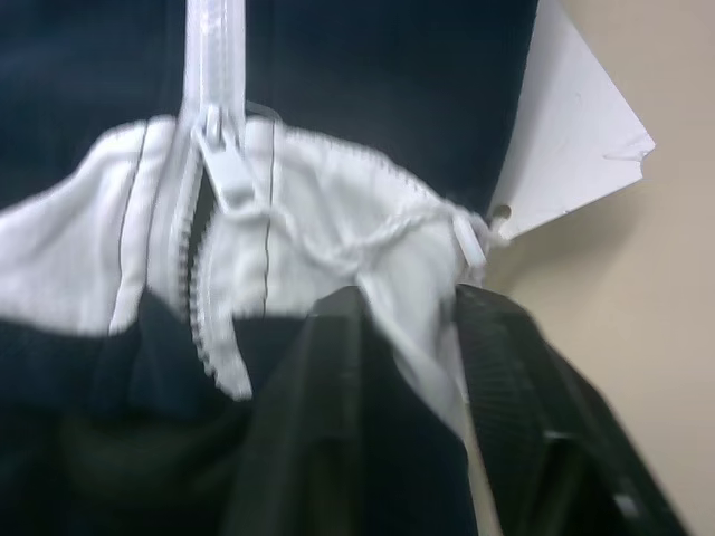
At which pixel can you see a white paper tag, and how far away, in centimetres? [564, 134], 12.0cm
